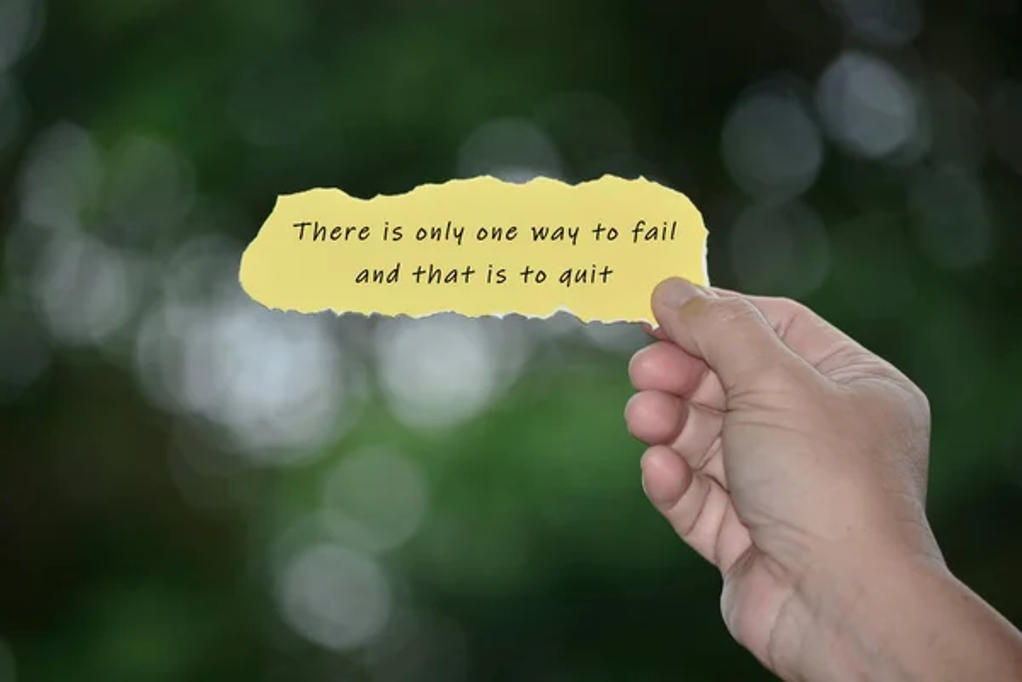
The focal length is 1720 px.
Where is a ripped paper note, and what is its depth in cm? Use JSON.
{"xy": [479, 251], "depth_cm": 63.4}
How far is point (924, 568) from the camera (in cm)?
57.3
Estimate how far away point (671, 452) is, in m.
0.66
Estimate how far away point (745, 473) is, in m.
0.60
